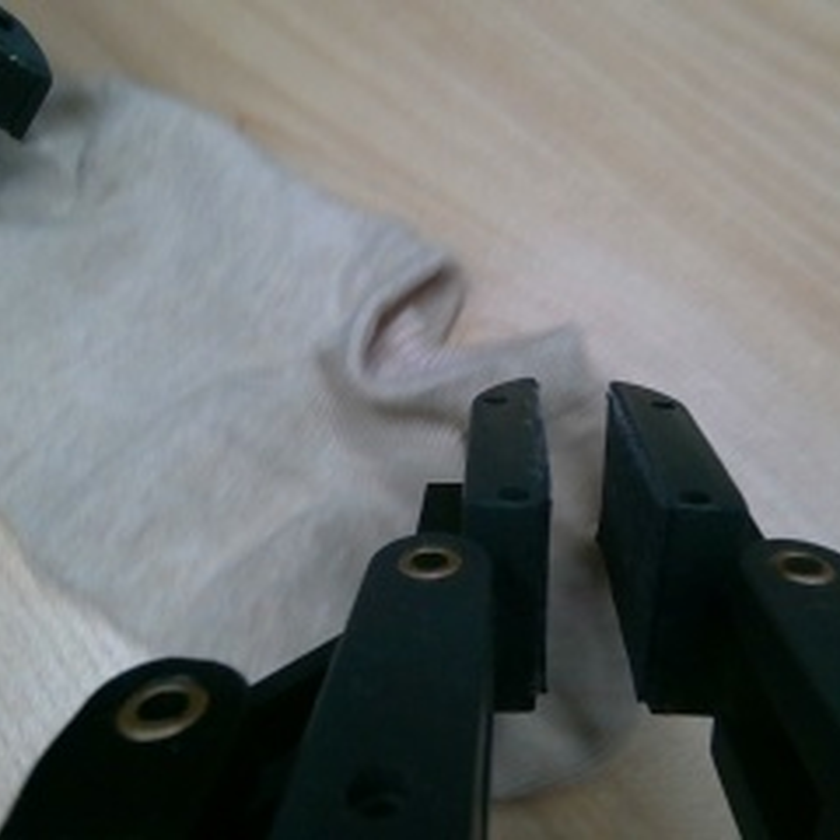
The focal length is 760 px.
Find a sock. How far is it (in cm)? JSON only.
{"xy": [152, 334], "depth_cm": 13.4}
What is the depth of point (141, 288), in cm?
13.7
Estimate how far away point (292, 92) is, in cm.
17.0
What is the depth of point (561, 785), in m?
0.103
